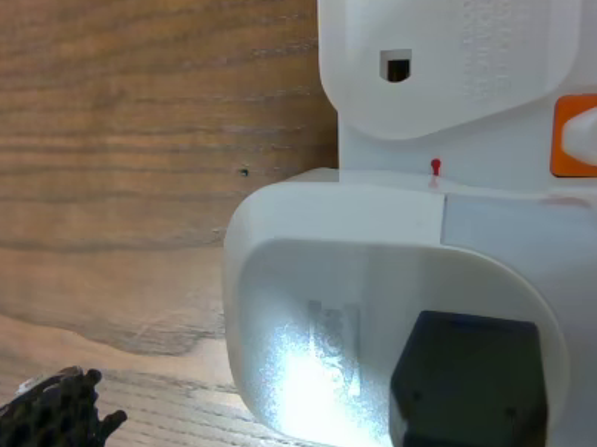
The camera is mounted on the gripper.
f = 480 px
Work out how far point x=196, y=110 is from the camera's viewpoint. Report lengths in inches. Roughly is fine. 6 in
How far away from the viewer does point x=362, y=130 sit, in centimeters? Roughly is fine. 10 cm
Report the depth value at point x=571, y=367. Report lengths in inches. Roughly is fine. 3 in
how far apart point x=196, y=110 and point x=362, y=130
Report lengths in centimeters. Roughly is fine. 6 cm
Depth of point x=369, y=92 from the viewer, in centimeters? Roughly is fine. 10 cm
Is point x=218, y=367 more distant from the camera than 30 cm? no
